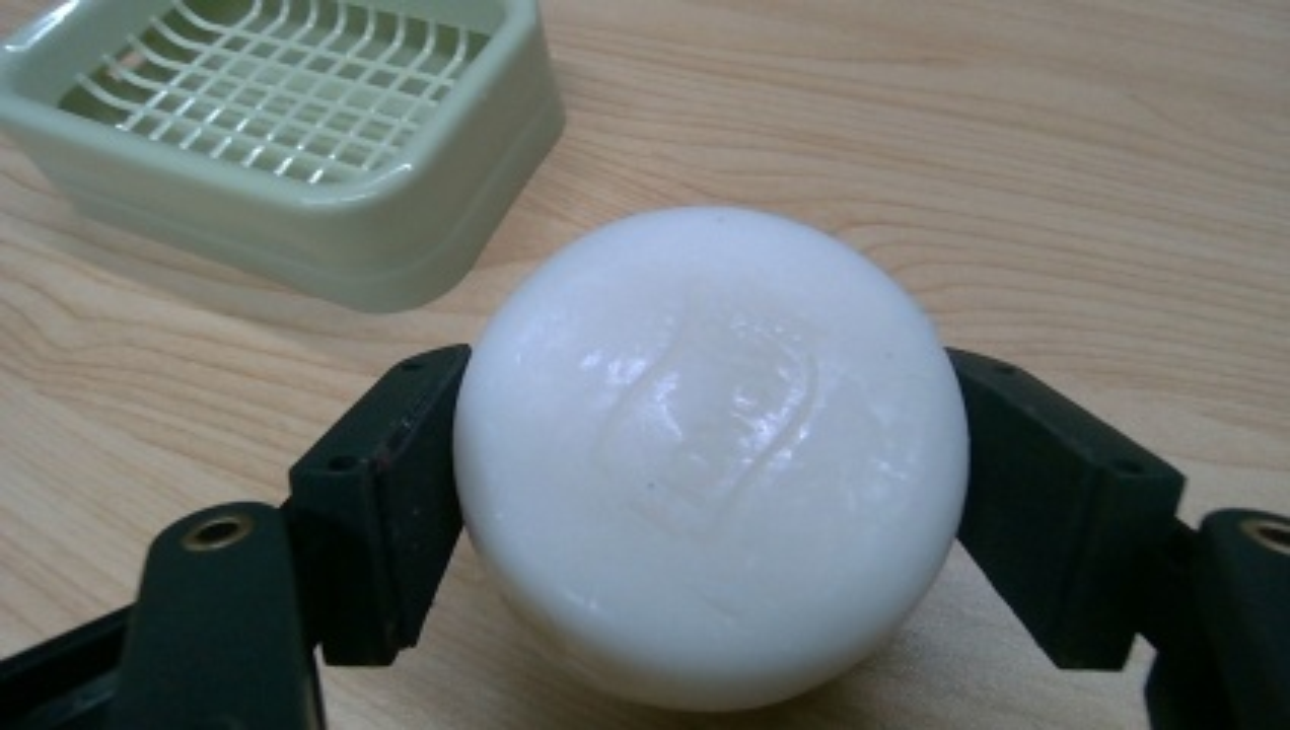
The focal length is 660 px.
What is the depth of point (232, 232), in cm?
14.5
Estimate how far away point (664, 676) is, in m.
0.068
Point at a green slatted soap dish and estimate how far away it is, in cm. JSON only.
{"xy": [311, 138], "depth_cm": 16.2}
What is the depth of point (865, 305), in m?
0.082
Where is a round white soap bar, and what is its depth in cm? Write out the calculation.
Location: (710, 442)
Edges: (600, 229), (824, 678)
Size in pixels = √((824 - 600)² + (678 - 229)²) = 502 px
Physical size ≈ 6.0 cm
Distance from the camera = focal length × physical size / size in pixels = 660 × 6.0 / 502 = 7.9 cm
